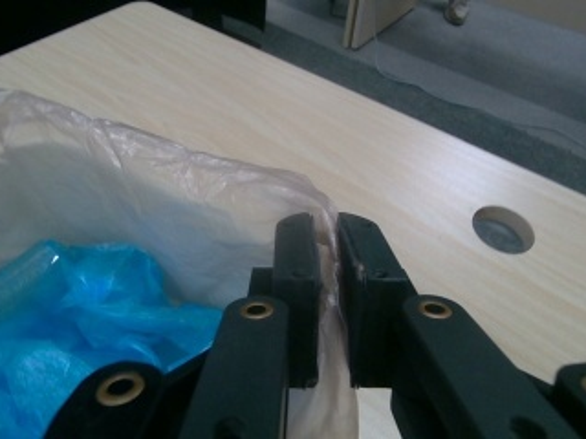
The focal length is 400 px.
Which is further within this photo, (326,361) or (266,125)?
(266,125)

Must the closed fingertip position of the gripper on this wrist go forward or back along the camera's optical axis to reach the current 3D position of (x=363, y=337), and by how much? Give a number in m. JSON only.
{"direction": "back", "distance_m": 0.035}

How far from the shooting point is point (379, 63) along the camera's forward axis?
5.269ft

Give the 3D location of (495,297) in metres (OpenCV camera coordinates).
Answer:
(0.147, 0.057, 0.290)

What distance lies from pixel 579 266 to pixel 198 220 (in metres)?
0.313

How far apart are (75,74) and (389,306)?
0.472m

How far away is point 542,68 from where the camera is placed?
165.7cm

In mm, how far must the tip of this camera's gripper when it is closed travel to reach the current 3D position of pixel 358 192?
238

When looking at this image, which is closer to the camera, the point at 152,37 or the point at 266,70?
the point at 266,70

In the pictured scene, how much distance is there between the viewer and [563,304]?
28.9 cm

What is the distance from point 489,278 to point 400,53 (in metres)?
1.576

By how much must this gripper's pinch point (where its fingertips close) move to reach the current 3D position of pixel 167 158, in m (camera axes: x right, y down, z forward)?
(-0.051, -0.030, 0.025)

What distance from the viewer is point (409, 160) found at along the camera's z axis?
1.221ft

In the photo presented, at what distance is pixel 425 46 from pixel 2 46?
1.522 metres

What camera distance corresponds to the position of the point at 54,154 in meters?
0.152

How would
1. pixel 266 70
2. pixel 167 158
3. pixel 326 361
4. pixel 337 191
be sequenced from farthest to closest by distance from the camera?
1. pixel 266 70
2. pixel 337 191
3. pixel 167 158
4. pixel 326 361

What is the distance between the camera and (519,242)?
329 millimetres

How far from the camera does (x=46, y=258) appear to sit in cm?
17.1

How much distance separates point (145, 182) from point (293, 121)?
27.8cm

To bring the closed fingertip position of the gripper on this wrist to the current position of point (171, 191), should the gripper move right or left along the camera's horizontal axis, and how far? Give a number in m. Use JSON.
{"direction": "left", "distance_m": 0.048}

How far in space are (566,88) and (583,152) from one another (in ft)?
1.225

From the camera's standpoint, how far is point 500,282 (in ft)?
0.976

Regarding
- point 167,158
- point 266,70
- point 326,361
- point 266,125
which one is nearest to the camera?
point 326,361

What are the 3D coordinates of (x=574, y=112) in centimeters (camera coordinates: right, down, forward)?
(104.8, -40.0, 149.1)

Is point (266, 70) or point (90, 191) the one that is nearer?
point (90, 191)

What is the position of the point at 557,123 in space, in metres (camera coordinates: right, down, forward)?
(0.957, -0.348, 1.445)

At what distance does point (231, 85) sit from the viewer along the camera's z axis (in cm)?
42.9
